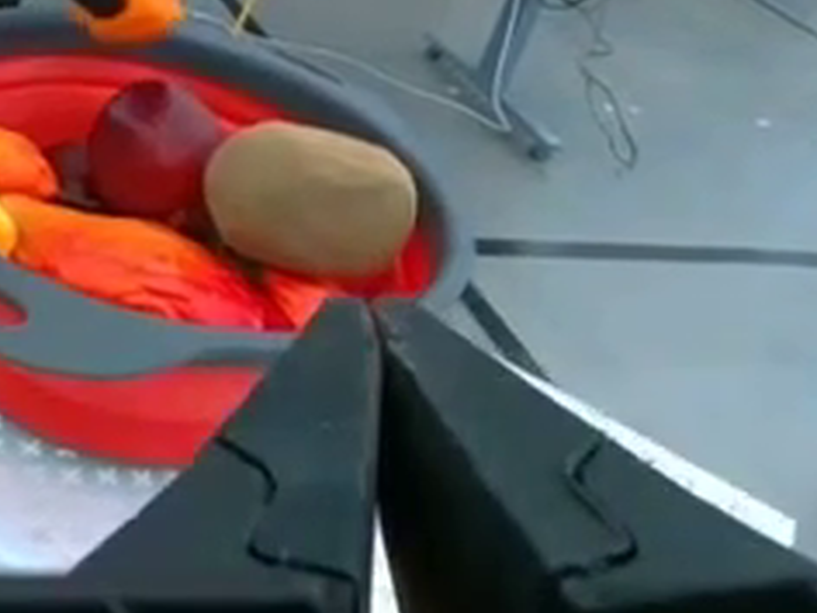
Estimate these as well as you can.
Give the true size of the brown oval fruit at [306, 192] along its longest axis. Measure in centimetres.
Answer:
Around 6.8 cm
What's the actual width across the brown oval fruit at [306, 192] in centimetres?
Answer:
Around 4.4 cm
